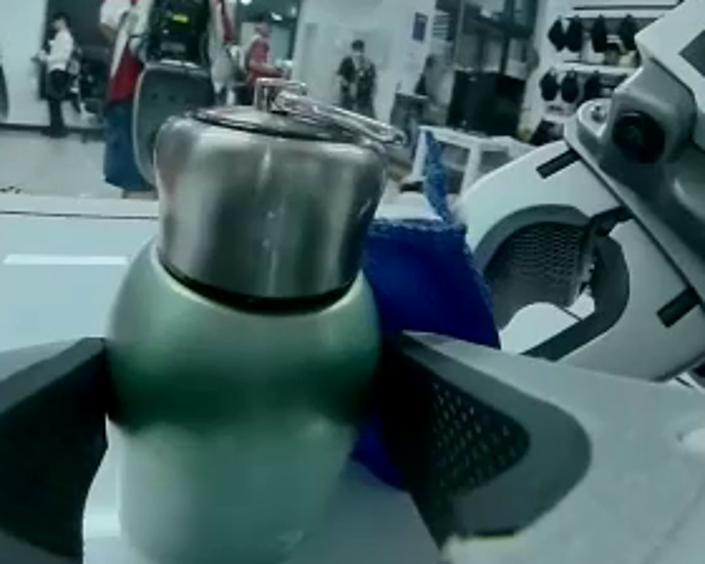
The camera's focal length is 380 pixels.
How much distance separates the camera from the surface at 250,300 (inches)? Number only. 3
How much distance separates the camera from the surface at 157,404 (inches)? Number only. 4
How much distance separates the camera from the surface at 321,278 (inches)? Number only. 4
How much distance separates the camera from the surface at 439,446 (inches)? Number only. 4
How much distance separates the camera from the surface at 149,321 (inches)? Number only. 3
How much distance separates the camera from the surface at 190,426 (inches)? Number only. 4
